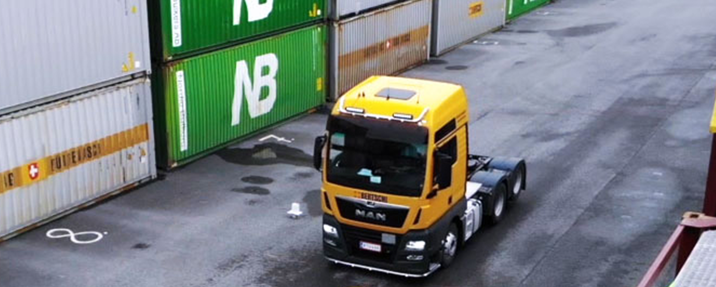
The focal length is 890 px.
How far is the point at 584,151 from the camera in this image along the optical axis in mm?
23125

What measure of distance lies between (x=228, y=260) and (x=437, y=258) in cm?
403

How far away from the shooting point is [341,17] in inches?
1072

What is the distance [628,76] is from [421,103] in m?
19.0

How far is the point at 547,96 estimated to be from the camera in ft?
94.6

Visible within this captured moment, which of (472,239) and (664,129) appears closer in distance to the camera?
(472,239)

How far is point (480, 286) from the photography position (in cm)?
1559

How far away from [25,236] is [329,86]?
39.9 feet

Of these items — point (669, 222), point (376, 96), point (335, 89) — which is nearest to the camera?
point (376, 96)

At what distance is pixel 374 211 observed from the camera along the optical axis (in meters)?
14.8

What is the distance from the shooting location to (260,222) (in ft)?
60.9

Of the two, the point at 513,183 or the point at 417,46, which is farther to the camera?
the point at 417,46

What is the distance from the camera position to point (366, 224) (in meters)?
15.0

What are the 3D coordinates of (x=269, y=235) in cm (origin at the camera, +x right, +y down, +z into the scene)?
(-178, 185, 1789)

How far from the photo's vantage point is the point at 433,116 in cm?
1438

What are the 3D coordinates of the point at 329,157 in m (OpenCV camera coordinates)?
(-0.47, 0.23, 14.89)

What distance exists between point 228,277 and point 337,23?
12.7 metres

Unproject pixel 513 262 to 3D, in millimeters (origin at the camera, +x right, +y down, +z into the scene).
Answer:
(2894, 2214, 16531)

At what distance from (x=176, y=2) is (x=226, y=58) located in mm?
2427

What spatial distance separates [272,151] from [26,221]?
7104mm

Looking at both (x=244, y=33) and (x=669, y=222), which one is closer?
(x=669, y=222)

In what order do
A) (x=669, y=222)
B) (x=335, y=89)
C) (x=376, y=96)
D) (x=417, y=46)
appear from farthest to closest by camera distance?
(x=417, y=46), (x=335, y=89), (x=669, y=222), (x=376, y=96)

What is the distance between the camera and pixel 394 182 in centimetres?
1460
